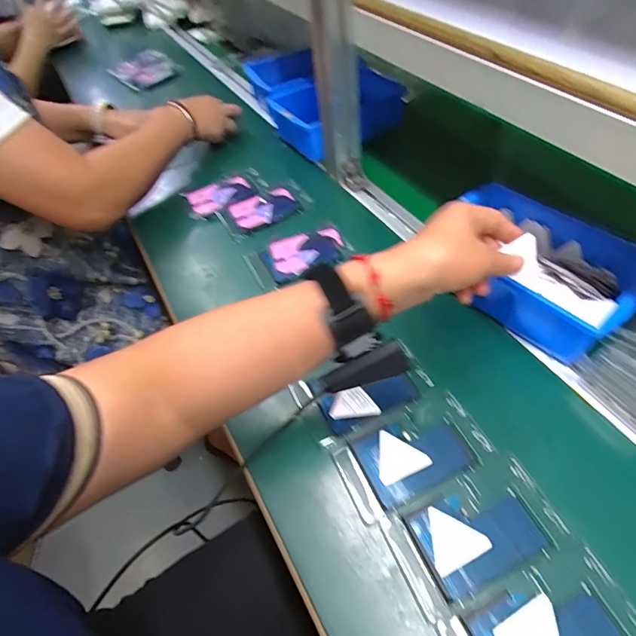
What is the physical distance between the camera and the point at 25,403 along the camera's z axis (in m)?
0.223

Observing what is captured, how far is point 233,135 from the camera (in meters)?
0.744

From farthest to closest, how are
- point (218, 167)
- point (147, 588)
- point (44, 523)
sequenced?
point (218, 167) > point (147, 588) > point (44, 523)

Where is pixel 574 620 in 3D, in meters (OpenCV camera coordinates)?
(0.174, 0.205, 0.291)

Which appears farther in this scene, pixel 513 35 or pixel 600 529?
pixel 513 35

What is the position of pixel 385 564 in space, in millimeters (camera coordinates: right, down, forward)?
(51, 188, 326)

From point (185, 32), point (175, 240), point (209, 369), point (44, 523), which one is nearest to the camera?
point (44, 523)

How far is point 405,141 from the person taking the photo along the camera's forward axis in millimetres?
728

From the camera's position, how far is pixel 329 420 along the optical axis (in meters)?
0.394

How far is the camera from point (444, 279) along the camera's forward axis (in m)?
0.320

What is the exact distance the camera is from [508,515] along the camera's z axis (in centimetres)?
33.4

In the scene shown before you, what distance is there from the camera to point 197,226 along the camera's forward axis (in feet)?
2.067

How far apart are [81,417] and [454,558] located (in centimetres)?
27.7

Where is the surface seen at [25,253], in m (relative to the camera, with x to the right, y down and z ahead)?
(-0.422, -0.093, 0.619)

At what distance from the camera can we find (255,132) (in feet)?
2.509

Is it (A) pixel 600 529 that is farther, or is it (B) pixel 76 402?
(A) pixel 600 529

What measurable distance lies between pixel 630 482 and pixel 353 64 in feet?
1.755

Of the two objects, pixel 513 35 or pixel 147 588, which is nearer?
pixel 147 588

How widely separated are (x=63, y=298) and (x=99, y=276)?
0.213 feet

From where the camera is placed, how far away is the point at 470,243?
32.0 centimetres

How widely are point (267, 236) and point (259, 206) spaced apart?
0.192ft

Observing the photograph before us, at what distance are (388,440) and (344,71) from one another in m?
0.429

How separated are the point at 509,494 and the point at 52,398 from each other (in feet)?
1.088
